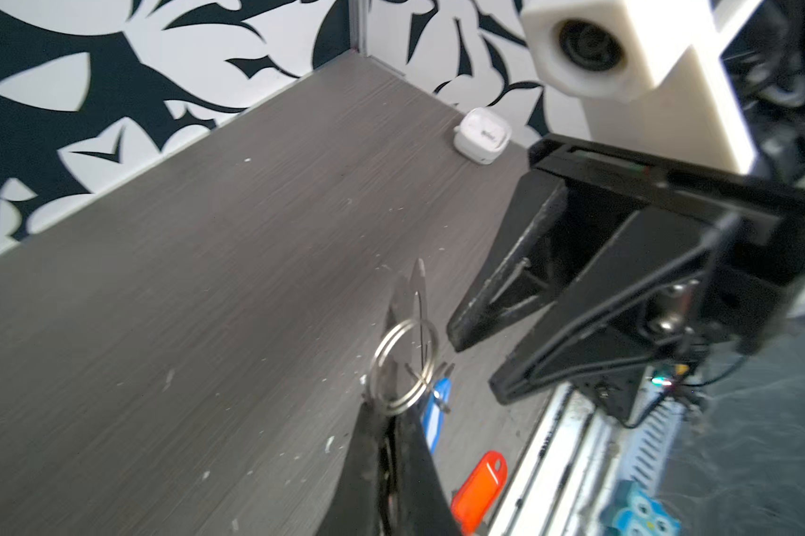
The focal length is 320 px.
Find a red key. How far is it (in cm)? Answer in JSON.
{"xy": [478, 489], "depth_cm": 34.5}
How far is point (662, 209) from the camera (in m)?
0.104
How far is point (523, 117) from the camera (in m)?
0.674
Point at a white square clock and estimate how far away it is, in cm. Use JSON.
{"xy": [482, 135], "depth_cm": 59.4}
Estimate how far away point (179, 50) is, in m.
0.539
